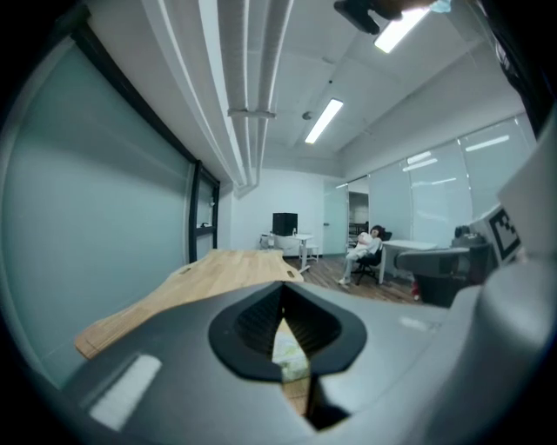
1. the spot at column 364, row 113 further than 1.4 metres from cam
Yes or no?
yes
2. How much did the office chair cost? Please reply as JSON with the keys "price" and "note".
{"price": null, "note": "The price can't be told from the photo."}
3. Which is the far one, the spot at column 218, row 200 or the spot at column 344, row 126? Answer in a sentence.
In terms of distance to the camera, between the spot at column 218, row 200 and the spot at column 344, row 126 the larger belongs to the spot at column 344, row 126.
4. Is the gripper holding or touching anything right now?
I can't tell for sure, but something pale and greenish is visible between the gripper's dark fingers.
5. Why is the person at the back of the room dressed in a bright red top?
The top is pale, not red.
6. Given the spot at column 233, row 229 and the table located at column 217, row 270, return the one farther from the camera. Answer in a sentence.
Between the table located at column 217, row 270 and the spot at column 233, row 229, the one that lies farther from the camera is the spot at column 233, row 229.
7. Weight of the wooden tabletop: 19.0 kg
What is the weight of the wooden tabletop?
19.0 kg
